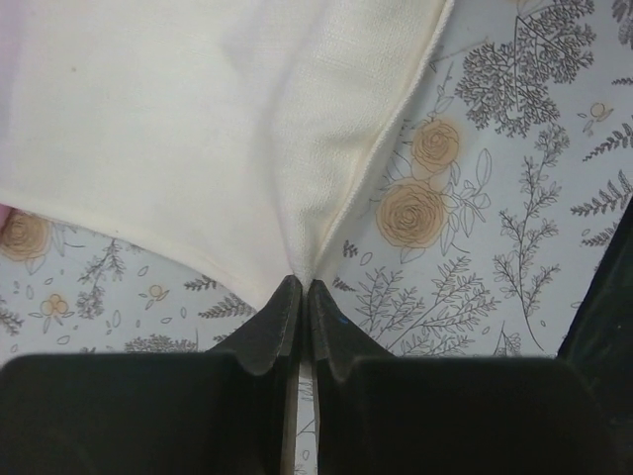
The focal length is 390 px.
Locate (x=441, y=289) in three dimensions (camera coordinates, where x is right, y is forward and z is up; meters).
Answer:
(0.079, 0.229, -0.029)

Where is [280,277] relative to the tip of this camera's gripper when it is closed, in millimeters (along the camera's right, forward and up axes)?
(-15, 77, -3)

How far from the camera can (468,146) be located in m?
0.22

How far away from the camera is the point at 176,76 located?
0.697 feet

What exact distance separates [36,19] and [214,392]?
25.9cm

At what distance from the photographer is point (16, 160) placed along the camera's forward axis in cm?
22.4

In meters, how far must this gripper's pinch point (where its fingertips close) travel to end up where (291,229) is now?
0.02

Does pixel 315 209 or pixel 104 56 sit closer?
pixel 315 209

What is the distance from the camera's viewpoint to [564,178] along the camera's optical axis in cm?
21.7

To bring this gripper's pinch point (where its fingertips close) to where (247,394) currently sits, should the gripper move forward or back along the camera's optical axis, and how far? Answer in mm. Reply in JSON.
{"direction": "back", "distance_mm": 102}

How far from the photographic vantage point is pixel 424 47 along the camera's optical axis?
189 mm

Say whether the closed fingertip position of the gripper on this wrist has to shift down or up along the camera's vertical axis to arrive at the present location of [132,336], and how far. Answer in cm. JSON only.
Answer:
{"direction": "down", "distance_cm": 4.2}

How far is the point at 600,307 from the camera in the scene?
0.23 metres

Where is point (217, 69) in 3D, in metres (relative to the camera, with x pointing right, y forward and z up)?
(-0.050, 0.213, 0.094)

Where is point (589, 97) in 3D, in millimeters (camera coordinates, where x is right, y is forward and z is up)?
(155, 211, 79)

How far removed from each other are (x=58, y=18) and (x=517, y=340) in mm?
321

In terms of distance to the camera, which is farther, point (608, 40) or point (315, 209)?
point (608, 40)

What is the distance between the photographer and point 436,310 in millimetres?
231

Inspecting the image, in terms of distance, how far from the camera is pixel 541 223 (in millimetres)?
221

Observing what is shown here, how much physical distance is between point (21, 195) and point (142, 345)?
0.374 feet

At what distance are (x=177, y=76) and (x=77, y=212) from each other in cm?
9.9

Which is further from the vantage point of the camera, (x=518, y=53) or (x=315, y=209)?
(x=518, y=53)

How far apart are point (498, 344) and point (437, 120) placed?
13.7cm

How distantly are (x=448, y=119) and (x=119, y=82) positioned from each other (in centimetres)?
18.5

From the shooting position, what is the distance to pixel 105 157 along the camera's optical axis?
0.22m
